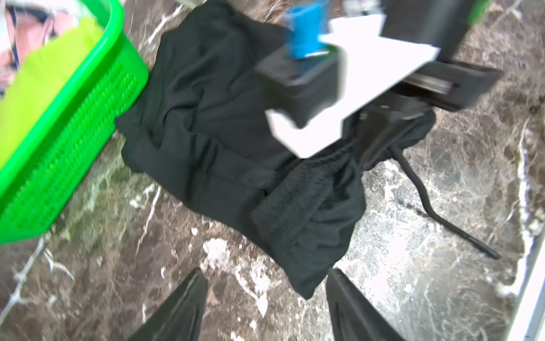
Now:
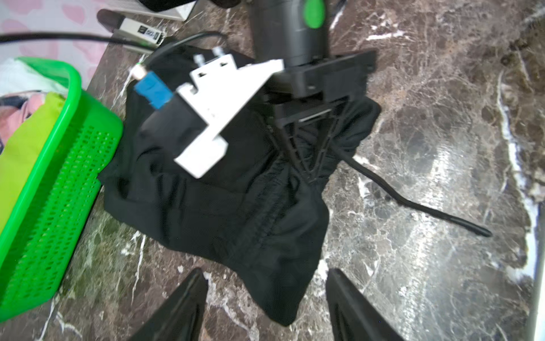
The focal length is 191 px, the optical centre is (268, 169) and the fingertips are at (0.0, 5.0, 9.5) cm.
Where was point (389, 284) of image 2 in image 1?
[397, 280]
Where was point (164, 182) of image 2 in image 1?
[196, 142]
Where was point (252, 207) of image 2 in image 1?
[295, 187]
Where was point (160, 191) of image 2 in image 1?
[193, 150]
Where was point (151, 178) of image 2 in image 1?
[185, 135]
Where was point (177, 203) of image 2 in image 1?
[205, 167]
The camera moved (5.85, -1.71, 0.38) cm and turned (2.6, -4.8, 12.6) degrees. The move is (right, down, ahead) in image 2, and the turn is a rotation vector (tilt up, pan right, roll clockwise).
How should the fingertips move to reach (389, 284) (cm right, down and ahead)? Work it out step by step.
Match in image 1: (397, 280)
Lens distortion: small
Corrected for the turn = (397, 280) rotated by (-2.6, 4.8, -12.6) degrees = (450, 264)
Shift in x = 450 - 389 = 61 px
Pixels from centre = 450 - 268 = 182 px
Depth = (focal length · move right - pixels from centre · move ahead) / shift = (191 · 5.85 - 182 · 0.38) / 61 = (1117.35 - 69.16) / 61 = 1048.19 / 61 = 17.2 cm
Right of the camera ≈ 10.9 cm
Down from the camera ≈ 9.7 cm
From the fingertips = (right, down, depth) - fingertips = (10.9, 9.7, 17.2) - (0.0, 5.0, 9.5) = (10.9, 4.7, 7.7) cm
Would closing now pinch that exact spot? no
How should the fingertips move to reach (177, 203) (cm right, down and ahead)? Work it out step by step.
Match in image 1: (205, 167)
Lens distortion: small
Corrected for the turn = (205, 167) rotated by (-2.6, 4.8, -12.6) degrees = (224, 187)
Shift in x = 224 - 177 = 47 px
Pixels from centre = 224 - 268 = -44 px
Depth = (focal length · move right - pixels from centre · move ahead) / shift = (191 · 5.85 - (-44) · 0.38) / 47 = (1117.35 - (-16.72)) / 47 = 1134.07 / 47 = 24.1 cm
Right of the camera ≈ -11.4 cm
Down from the camera ≈ 4.1 cm
From the fingertips = (right, down, depth) - fingertips = (-11.4, 4.1, 24.1) - (0.0, 5.0, 9.5) = (-11.4, -0.9, 14.6) cm
Would closing now pinch that exact spot? no
